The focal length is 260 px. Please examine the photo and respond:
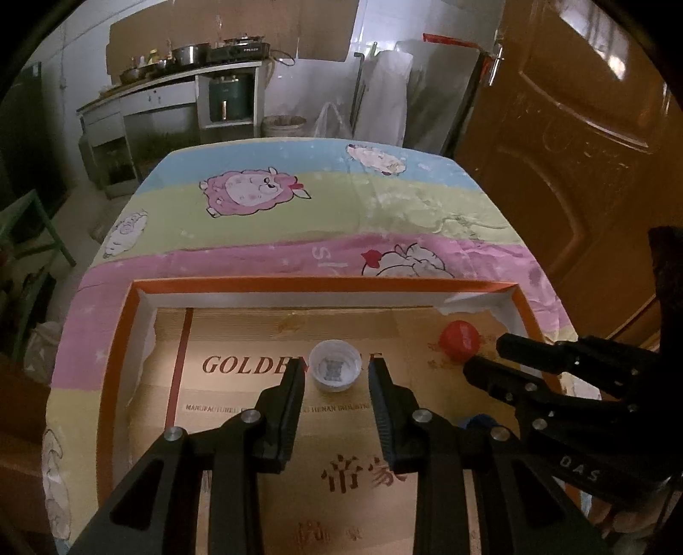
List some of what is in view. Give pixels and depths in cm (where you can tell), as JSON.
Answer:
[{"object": "white bottle cap", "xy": [334, 370], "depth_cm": 15.1}, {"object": "bin", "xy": [284, 125], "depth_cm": 141.7}, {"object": "cartoon-sheep cloth", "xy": [299, 214], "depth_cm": 24.9}, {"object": "red cap", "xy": [459, 338], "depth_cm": 16.9}, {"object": "brown door", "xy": [576, 149]}, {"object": "orange-rimmed cardboard tray", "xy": [299, 283], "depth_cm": 16.1}]

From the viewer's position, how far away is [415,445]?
69 millimetres

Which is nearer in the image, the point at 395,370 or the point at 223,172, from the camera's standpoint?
the point at 395,370

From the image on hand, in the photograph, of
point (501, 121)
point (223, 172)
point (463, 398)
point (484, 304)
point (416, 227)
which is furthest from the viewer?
point (501, 121)

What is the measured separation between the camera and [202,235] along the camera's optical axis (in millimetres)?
216

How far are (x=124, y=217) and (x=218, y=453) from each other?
0.308 meters

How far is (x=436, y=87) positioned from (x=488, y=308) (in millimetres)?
1411

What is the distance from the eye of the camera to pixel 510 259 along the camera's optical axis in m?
0.264

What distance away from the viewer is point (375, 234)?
0.242m

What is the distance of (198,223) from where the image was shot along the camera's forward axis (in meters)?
0.227

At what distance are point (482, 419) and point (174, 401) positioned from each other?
0.614 feet

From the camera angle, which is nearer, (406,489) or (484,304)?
(406,489)

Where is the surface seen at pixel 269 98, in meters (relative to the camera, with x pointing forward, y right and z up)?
(1.329, -0.464, 1.333)

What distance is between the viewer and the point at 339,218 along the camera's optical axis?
0.251 m

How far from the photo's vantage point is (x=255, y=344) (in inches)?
6.32

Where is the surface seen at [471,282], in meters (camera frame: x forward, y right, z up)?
(0.180, 0.100, 0.012)

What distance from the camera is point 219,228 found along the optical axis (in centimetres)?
22.4

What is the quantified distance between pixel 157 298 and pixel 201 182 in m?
0.191
